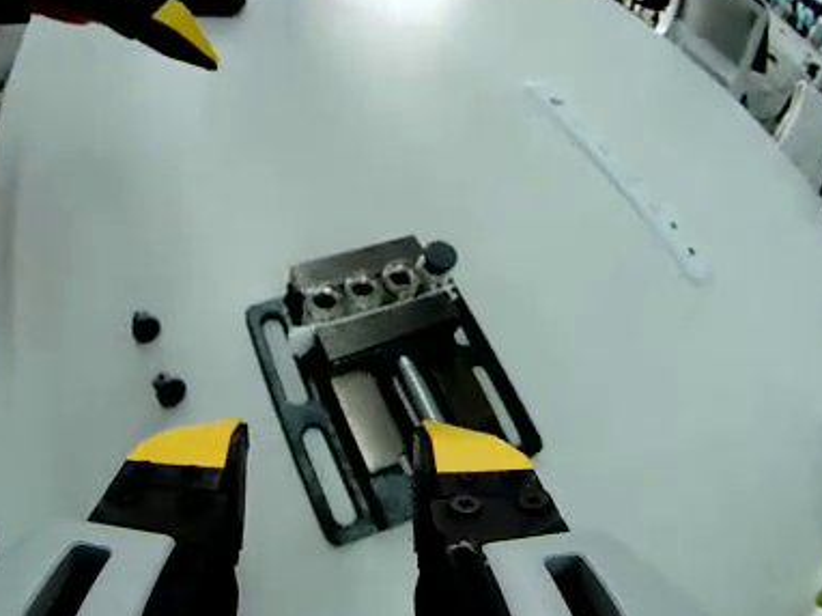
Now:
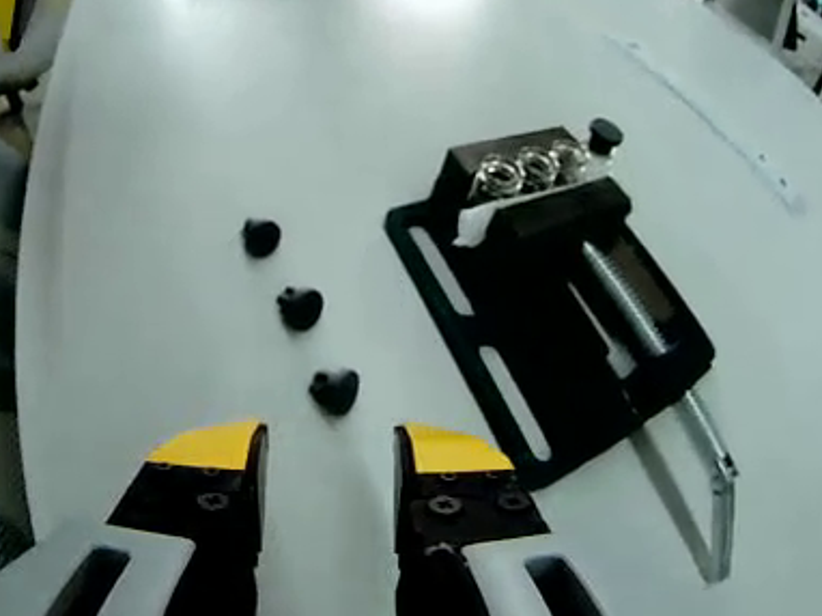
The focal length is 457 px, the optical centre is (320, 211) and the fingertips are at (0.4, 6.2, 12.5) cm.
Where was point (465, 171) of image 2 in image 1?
[300, 291]
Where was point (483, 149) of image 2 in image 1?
[319, 269]
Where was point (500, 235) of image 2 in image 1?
[318, 353]
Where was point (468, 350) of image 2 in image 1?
[295, 433]
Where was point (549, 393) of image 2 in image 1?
[357, 475]
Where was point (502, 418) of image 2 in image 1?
[315, 492]
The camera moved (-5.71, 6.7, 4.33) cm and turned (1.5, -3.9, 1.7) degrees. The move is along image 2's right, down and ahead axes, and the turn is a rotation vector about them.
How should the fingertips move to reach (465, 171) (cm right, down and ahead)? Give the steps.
Match in image 1: (300, 291)
Lens distortion: small
Corrected for the turn = (300, 291) rotated by (-1.5, 3.9, -1.7) degrees = (334, 303)
Disparity in y = 303 - 171 = 132 px
Pixels from centre = 303 - 211 = 92 px
Depth = (focal length × move down - pixels from centre × move ahead) / disparity = (457 × 6.7 - 92 × 4.33) / 132 = (3061.9 - 398.36) / 132 = 2663.54 / 132 = 20.2 cm
Right of the camera ≈ 6.7 cm
Down from the camera ≈ -1.8 cm
Offset = (right, down, depth) - fingertips = (6.7, -1.8, 20.2) - (0.4, 6.2, 12.5) = (6.3, -8.0, 7.7) cm
Between the fingers? no
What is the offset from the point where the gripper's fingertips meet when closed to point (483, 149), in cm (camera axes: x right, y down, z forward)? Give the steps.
Match in image 1: (319, 269)
Lens distortion: small
Corrected for the turn = (319, 269) rotated by (-1.5, 3.9, -1.7) degrees = (352, 281)
Disparity in y = 281 - 149 = 132 px
Pixels from centre = 281 - 211 = 70 px
Depth = (focal length × move down - pixels from centre × move ahead) / disparity = (457 × 6.7 - 70 × 4.33) / 132 = (3061.9 - 303.1) / 132 = 2758.8 / 132 = 20.9 cm
Right of the camera ≈ 7.8 cm
Down from the camera ≈ -3.0 cm
Offset = (right, down, depth) - fingertips = (7.8, -3.0, 20.9) - (0.4, 6.2, 12.5) = (7.4, -9.2, 8.4) cm
Between the fingers? no
